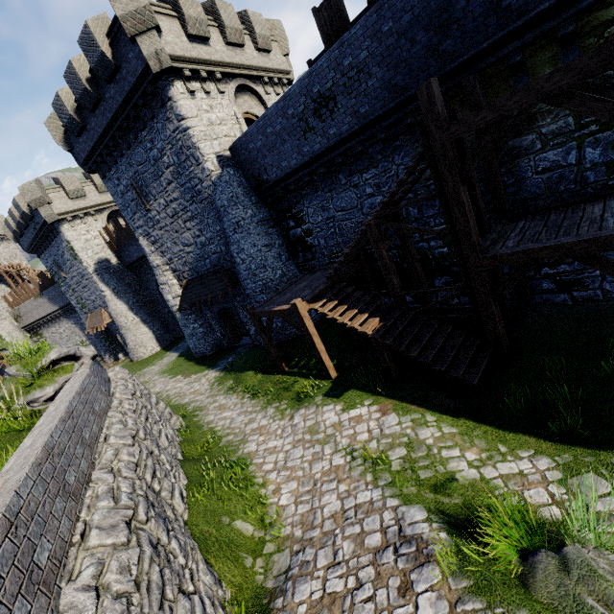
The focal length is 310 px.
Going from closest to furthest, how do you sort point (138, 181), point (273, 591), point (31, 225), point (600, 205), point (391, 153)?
point (273, 591), point (600, 205), point (391, 153), point (138, 181), point (31, 225)

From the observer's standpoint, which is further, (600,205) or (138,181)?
(138,181)

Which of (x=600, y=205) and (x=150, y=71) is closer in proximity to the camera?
(x=600, y=205)

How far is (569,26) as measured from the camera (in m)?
6.89

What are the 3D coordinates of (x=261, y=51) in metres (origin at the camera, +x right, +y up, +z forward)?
(-2.67, 15.00, 18.02)

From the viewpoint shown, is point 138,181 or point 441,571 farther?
point 138,181

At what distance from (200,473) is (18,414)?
14.8 ft

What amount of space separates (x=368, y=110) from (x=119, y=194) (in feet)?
55.2

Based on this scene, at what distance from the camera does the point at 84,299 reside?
3145 cm

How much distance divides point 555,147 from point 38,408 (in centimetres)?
1539

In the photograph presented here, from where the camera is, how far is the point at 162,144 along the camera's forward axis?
15609 millimetres

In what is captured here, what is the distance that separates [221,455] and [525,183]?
1192 cm

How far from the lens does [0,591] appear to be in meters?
2.65

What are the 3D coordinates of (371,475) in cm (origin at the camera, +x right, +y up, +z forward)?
(141, -367, 670)

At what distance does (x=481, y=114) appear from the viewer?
6.10 metres

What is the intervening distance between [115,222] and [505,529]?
30.8m

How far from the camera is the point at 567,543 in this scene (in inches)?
148

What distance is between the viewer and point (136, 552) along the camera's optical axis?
3.93m

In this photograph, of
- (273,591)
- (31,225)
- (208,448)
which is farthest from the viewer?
(31,225)

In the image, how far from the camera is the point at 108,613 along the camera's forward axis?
3100 millimetres

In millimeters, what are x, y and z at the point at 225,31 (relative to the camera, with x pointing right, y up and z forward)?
(-4103, 13961, 15539)

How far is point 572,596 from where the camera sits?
3375mm

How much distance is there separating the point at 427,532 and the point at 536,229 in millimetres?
7326
